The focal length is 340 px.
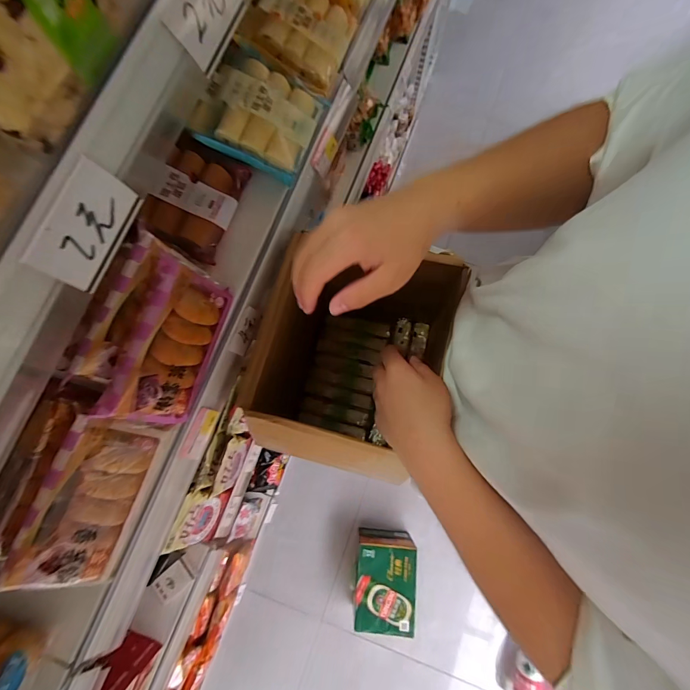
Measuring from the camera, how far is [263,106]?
46.1 centimetres

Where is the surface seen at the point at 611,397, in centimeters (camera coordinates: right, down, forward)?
(16.5, 3.2, 21.1)

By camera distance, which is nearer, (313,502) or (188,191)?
(188,191)

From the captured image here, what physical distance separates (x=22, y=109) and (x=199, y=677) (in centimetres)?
145.0

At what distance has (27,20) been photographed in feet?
0.492

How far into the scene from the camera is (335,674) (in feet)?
5.245

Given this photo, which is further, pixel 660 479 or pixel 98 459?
pixel 98 459

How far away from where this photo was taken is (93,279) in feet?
0.686

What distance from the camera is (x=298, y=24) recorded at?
19.27 inches

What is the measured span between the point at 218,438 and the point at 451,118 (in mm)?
1861

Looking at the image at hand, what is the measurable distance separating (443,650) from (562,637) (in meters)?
1.332

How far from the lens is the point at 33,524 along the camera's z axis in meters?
0.344

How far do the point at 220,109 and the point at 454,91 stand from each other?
1.676m

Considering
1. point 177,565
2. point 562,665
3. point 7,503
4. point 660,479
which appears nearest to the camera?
point 660,479

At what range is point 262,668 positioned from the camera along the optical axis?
143.0 centimetres

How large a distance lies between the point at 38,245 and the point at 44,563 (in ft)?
1.131

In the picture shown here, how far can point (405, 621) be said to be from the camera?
3.657 feet

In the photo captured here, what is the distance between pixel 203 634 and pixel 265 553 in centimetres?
27.6

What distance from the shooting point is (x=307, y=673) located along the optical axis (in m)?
1.525

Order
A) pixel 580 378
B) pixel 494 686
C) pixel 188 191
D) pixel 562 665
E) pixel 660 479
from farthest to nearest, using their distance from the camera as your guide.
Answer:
1. pixel 494 686
2. pixel 188 191
3. pixel 562 665
4. pixel 580 378
5. pixel 660 479

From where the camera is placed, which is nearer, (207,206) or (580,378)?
(580,378)

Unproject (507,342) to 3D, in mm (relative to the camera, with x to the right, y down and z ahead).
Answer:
(141, -2, 295)

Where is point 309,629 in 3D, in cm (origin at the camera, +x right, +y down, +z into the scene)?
(-16.8, 134.7, 161.2)
